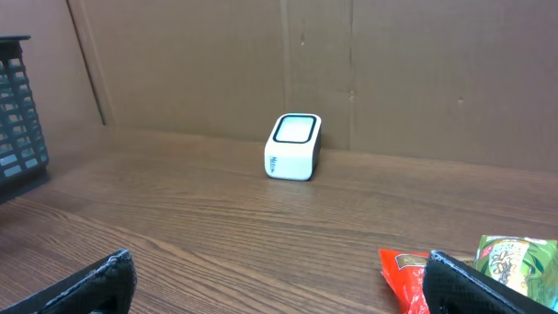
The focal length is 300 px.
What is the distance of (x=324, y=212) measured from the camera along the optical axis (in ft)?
1.465

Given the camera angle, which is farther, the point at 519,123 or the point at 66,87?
the point at 66,87

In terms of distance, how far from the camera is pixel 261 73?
0.682 m

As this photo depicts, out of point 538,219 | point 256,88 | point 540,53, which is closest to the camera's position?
point 538,219

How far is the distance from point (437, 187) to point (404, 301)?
27.3 cm

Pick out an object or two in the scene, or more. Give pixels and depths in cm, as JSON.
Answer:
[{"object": "scanner", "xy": [292, 146], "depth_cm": 53.4}, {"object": "brown cardboard wall", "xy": [355, 67], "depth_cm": 58.6}, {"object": "red bag", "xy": [404, 278], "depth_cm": 27.8}]

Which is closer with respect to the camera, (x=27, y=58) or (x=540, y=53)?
(x=540, y=53)

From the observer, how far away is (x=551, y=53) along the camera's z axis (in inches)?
17.69

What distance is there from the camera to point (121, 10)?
79.8cm

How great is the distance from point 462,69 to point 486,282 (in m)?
0.540

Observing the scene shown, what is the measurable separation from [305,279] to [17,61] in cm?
61.2

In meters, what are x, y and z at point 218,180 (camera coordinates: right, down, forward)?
(-0.115, 0.044, 0.566)

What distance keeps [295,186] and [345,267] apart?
0.657 ft

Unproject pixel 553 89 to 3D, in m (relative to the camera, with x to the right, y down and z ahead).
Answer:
(0.429, -0.105, 0.463)

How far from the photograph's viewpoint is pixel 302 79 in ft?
2.111

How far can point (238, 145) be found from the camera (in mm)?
723

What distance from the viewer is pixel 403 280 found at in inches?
10.97

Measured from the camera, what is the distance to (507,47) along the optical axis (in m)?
0.469
